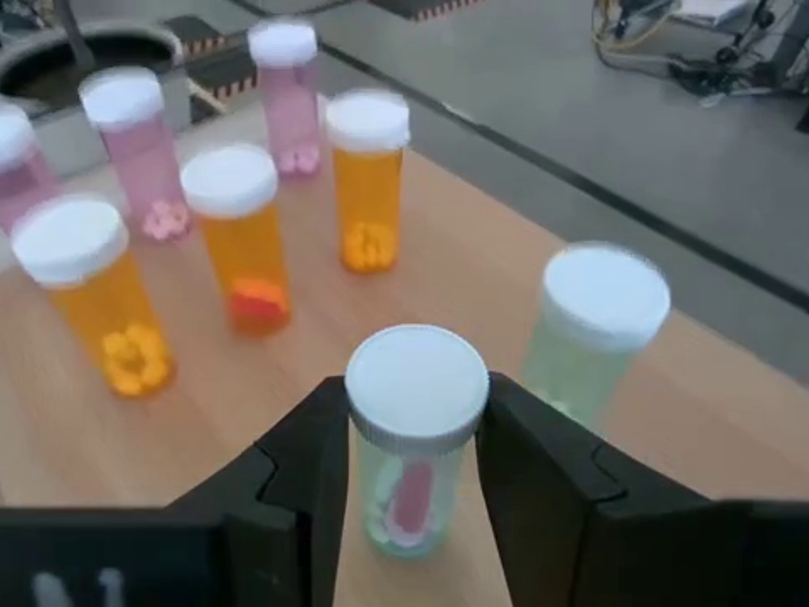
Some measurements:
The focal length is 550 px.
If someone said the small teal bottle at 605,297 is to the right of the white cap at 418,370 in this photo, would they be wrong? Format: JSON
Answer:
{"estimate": "no"}
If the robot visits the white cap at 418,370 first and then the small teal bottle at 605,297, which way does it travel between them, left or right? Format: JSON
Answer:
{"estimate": "right"}
